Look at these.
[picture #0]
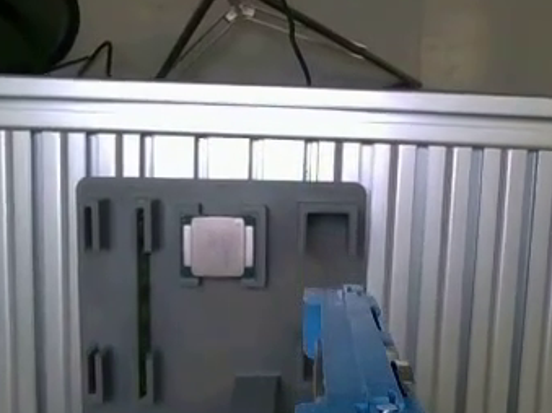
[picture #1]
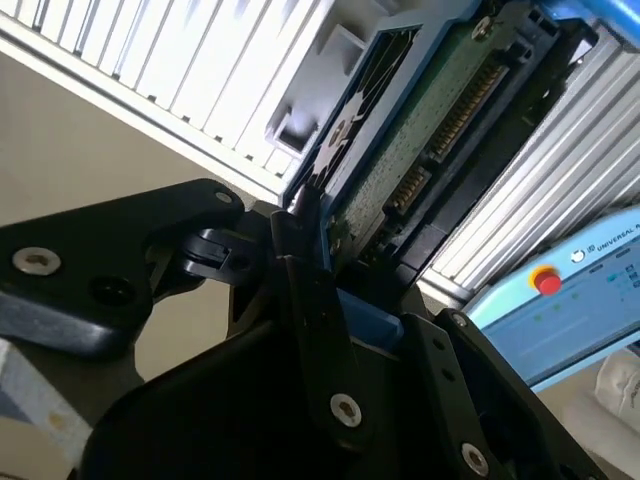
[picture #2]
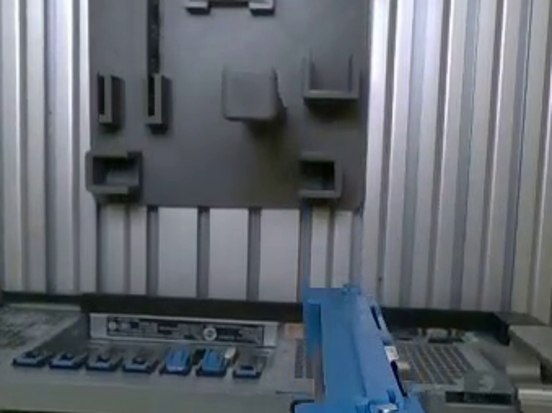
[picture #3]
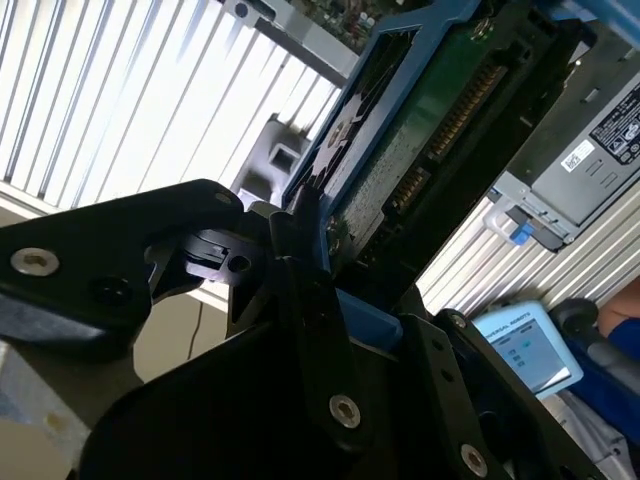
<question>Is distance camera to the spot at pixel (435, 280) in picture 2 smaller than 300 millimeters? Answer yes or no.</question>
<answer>No</answer>
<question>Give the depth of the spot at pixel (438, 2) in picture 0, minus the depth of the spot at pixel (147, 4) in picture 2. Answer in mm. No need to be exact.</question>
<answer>776 millimeters</answer>
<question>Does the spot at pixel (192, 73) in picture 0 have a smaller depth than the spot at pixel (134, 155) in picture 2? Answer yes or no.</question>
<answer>No</answer>
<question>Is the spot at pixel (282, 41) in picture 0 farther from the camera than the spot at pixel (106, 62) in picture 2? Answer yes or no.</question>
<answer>Yes</answer>
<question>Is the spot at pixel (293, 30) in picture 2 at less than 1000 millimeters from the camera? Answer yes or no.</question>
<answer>Yes</answer>
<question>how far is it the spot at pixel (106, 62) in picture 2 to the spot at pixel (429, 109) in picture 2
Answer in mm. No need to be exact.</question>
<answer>242 millimeters</answer>
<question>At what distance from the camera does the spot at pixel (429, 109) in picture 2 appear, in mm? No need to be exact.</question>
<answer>487 millimeters</answer>
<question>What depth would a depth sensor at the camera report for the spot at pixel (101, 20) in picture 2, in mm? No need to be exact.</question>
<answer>488 millimeters</answer>
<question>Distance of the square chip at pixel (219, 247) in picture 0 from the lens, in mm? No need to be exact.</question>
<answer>452 millimeters</answer>
